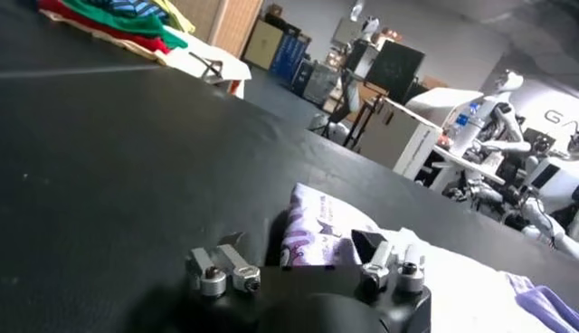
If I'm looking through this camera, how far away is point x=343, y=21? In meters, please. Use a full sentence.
The camera is separated from point x=343, y=21 by 6.601 meters.
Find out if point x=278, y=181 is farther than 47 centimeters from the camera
no
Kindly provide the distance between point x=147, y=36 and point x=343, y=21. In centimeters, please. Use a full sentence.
The estimated distance from point x=343, y=21 to point x=147, y=36 is 688.6 centimeters.
